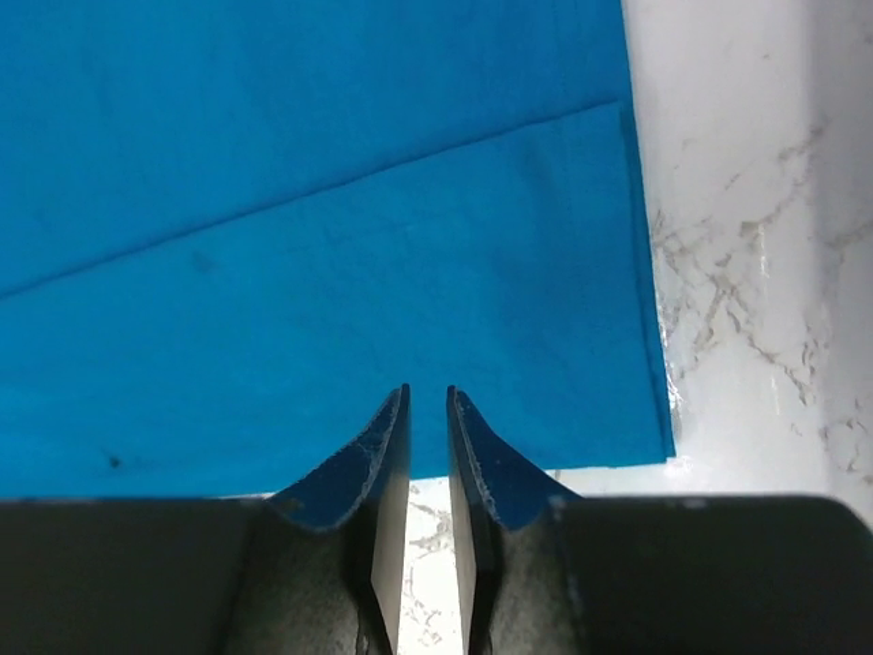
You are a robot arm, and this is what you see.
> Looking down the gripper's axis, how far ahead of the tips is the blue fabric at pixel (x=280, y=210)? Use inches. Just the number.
3.4
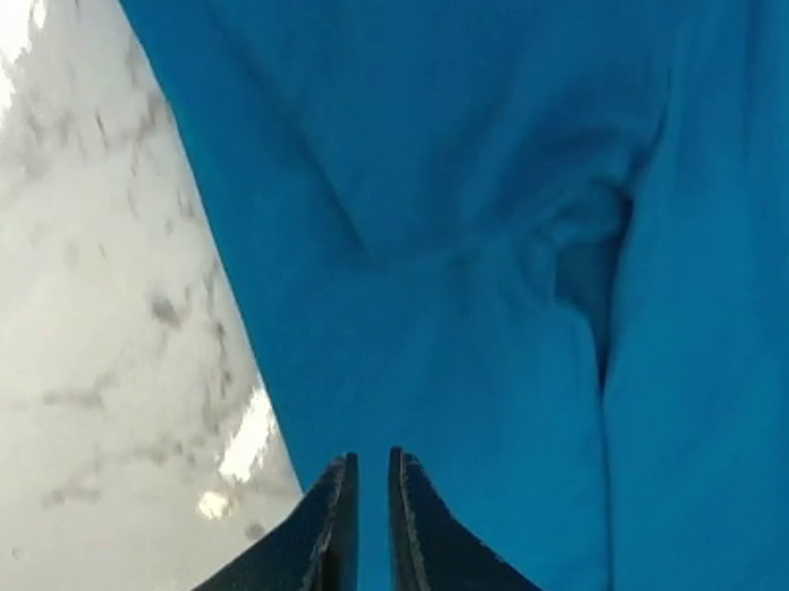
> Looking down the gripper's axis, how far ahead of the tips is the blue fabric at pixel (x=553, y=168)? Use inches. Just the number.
4.1
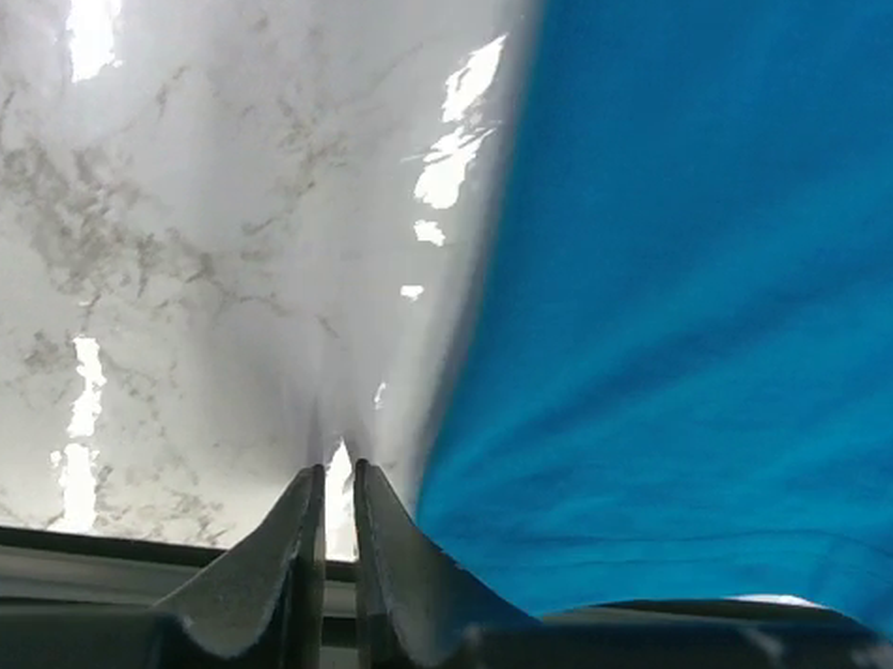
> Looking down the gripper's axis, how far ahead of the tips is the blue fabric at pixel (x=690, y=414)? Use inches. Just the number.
0.3
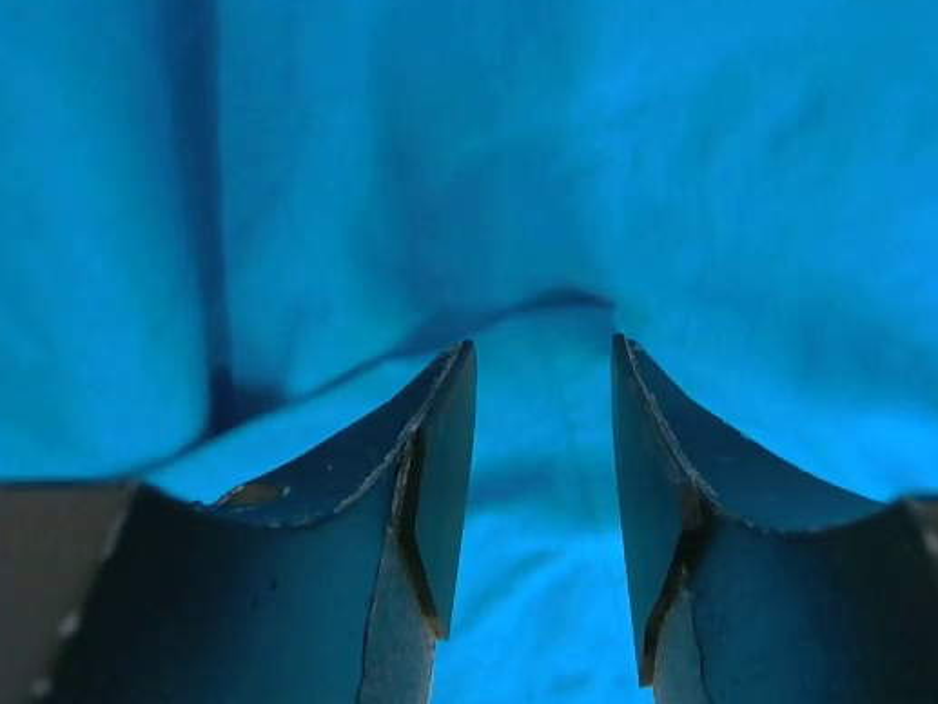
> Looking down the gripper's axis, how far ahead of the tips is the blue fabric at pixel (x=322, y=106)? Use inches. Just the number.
1.1
